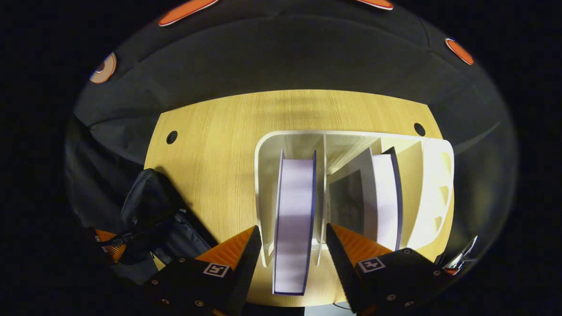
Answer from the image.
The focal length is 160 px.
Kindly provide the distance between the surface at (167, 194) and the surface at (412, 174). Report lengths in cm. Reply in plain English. The segment joining the surface at (167, 194) and the surface at (412, 174) has a length of 55.4 cm.
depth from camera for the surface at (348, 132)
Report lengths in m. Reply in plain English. From the viewpoint of this photo, the surface at (348, 132) is 0.184 m away.
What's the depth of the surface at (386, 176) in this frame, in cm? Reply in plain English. Along the camera's viewing axis, the surface at (386, 176) is 11.8 cm out.
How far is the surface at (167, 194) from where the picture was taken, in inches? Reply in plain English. The z-distance from the camera to the surface at (167, 194) is 12.5 in.
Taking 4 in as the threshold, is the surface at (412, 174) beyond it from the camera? Yes
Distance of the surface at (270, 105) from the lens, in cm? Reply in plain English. From the lens, the surface at (270, 105) is about 43.0 cm away.
